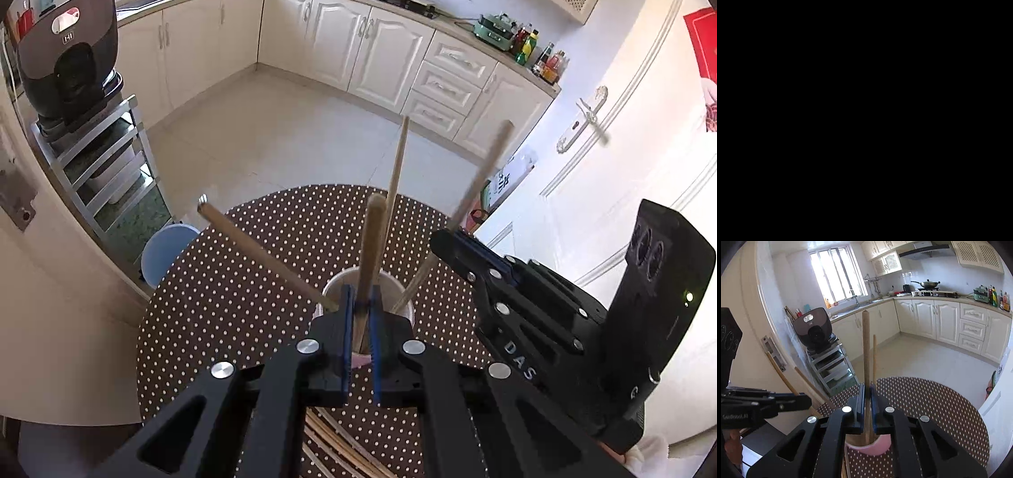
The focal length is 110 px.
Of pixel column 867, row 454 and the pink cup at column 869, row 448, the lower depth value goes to the pink cup at column 869, row 448.
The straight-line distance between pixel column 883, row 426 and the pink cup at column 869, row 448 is 0.12 m.
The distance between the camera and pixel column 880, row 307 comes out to 1.69 m.
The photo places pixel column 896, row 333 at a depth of 2.09 m.
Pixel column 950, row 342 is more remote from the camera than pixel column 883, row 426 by 1.25 m.
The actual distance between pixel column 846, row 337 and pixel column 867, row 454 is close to 1.49 m.
